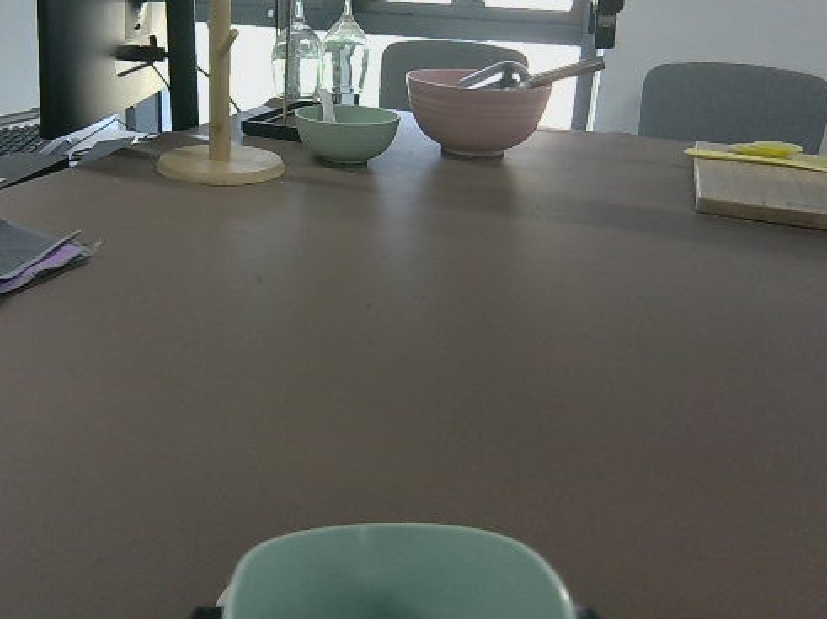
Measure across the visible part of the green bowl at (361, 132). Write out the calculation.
Actual span ≈ 11.7 cm
Edges: (300, 134), (394, 134)
Apparent span = 394 − 300 = 94 px
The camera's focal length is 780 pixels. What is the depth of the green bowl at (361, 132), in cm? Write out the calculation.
Distance from the camera = focal length × actual span / apparent span = 780 × 11.7 / 94 = 97.1 cm
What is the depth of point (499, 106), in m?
0.983
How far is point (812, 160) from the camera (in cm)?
100.4
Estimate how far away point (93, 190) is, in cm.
82.8
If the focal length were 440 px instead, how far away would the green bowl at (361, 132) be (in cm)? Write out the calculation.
Distance from the camera = focal length × actual span / apparent span = 440 × 11.7 / 94 = 54.8 cm
